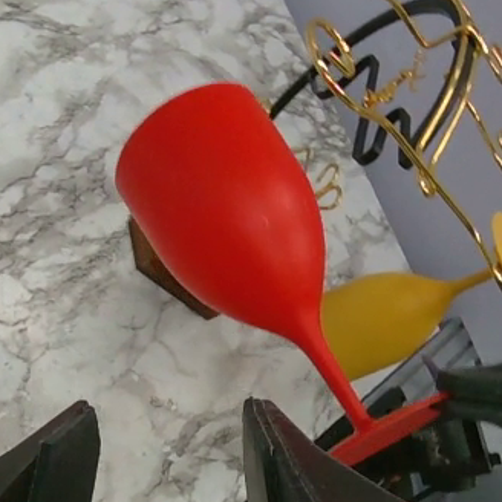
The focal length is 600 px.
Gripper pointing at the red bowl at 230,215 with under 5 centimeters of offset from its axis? Yes
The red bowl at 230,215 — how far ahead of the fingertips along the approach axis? About 116 millimeters
